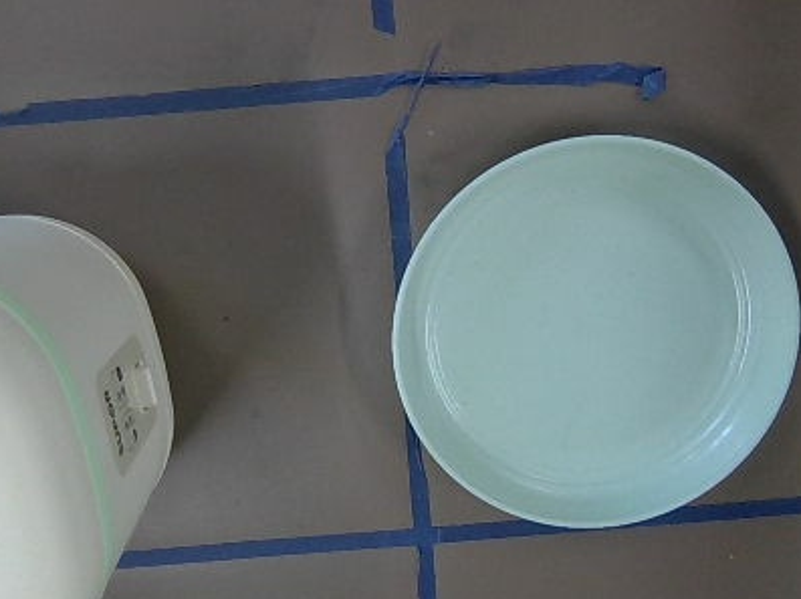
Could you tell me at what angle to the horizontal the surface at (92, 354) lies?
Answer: 86°
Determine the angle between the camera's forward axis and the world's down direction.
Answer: 14°
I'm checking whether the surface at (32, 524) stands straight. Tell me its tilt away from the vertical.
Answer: 62°
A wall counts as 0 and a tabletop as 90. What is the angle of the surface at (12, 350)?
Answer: 25°
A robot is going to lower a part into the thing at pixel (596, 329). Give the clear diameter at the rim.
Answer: 19 centimetres
